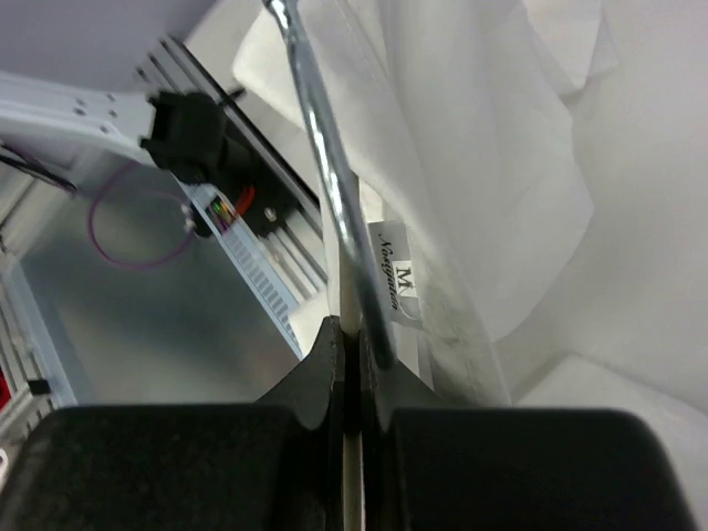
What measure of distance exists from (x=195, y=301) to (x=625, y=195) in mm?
492

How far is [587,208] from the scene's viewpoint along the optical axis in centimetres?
39.0

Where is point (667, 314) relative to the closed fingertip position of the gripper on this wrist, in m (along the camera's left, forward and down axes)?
(-0.261, 0.209, 0.018)

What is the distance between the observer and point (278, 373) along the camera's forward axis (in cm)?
49.6

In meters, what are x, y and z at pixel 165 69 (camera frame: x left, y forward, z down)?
(0.284, 0.632, -0.296)

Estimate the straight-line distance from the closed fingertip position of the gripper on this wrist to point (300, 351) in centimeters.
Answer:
33.9

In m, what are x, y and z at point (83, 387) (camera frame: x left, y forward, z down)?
(0.397, 0.618, 0.169)

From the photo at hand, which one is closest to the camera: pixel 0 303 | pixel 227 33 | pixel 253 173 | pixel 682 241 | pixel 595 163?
pixel 682 241

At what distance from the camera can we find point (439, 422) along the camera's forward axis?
0.034m

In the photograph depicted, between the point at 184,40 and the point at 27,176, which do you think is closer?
the point at 184,40

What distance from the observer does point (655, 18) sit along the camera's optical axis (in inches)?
15.34

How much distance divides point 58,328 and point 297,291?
426 mm

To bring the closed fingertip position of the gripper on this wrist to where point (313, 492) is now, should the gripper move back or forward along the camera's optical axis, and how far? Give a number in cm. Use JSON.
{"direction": "back", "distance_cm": 8.8}

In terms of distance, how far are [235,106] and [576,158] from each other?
41.8cm

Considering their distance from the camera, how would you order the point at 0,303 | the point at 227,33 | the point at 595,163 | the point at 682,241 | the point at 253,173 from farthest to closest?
the point at 0,303, the point at 227,33, the point at 253,173, the point at 595,163, the point at 682,241

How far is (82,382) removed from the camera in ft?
2.036

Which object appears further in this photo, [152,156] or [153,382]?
[153,382]

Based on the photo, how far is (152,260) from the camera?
59.6 centimetres

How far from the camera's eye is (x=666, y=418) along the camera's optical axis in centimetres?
35.0

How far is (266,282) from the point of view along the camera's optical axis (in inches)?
20.30

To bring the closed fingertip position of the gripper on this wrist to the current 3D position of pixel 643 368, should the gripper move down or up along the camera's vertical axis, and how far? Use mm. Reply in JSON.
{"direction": "down", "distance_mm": 64}

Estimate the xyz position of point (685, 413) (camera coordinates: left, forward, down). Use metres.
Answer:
(-0.264, 0.346, 0.115)

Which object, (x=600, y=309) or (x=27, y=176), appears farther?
(x=27, y=176)

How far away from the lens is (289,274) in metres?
0.505

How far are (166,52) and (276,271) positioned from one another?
39.4 cm

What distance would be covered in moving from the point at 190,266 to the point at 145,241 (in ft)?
0.312

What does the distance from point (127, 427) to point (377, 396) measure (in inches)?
2.16
